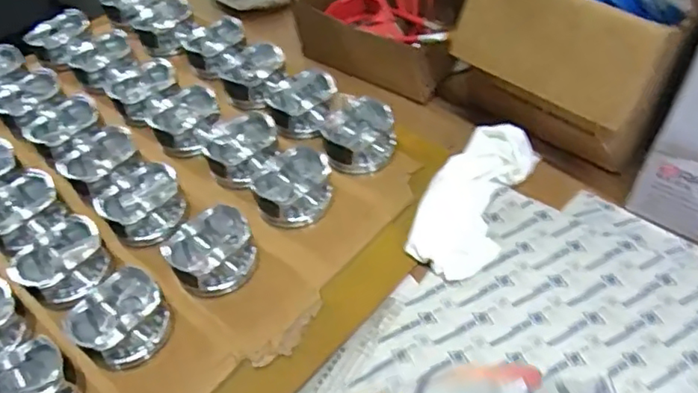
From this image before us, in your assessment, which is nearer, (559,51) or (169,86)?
(559,51)

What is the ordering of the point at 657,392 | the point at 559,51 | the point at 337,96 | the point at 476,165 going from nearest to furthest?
the point at 657,392
the point at 559,51
the point at 476,165
the point at 337,96

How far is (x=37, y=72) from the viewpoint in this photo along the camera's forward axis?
75.8cm

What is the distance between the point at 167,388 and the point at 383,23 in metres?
0.48

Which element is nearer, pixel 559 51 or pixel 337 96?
pixel 559 51

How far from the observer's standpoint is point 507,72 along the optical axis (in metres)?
0.59

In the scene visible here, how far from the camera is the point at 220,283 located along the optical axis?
21.97 inches

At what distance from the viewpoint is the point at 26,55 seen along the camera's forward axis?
814 mm

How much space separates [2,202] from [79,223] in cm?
10.1

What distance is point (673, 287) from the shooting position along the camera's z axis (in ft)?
1.78

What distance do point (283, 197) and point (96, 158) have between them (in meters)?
0.23

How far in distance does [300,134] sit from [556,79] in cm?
28.6

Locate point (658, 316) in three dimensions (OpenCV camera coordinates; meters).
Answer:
(0.274, 0.107, 0.523)

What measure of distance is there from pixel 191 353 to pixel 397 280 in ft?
0.68

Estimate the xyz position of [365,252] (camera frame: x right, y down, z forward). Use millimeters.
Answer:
(17, 56, 589)

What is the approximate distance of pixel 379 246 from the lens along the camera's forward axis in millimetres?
594

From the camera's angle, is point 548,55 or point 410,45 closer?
point 548,55

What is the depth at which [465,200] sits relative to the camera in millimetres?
598

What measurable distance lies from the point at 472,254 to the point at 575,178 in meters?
0.18

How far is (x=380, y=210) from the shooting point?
24.96 inches

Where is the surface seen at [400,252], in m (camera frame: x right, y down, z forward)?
(0.051, 0.056, 0.589)

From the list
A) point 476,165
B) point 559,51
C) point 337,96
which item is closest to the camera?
point 559,51

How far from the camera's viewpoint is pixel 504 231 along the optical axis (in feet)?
1.95
